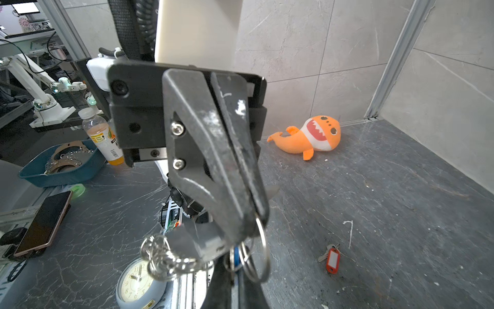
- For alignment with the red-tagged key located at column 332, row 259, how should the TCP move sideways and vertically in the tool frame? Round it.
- Right: 21 cm, down: 26 cm
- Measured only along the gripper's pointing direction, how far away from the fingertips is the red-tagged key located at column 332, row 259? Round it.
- Around 17 cm
